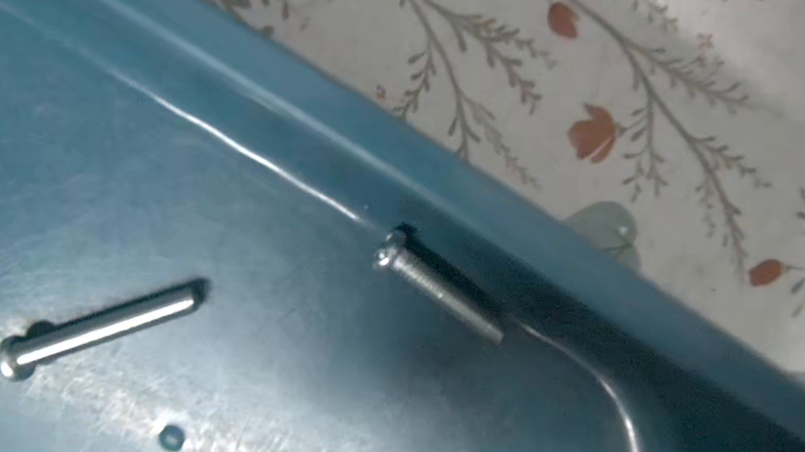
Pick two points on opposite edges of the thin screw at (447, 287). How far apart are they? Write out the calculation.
True size ≈ 3.1 cm
Edge pixels: (382, 244), (495, 320)
Size in pixels = √((495 − 382)² + (320 − 244)²) = 136 px
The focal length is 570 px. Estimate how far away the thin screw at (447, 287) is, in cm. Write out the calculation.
Depth = focal length × true size ÷ size in pixels = 570 × 3.1 ÷ 136 = 13.0 cm
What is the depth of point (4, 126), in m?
0.121
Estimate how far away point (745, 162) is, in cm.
13.2
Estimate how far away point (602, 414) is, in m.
0.136
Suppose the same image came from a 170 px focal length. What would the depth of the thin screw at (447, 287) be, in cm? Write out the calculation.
Depth = focal length × true size ÷ size in pixels = 170 × 3.1 ÷ 136 = 3.9 cm
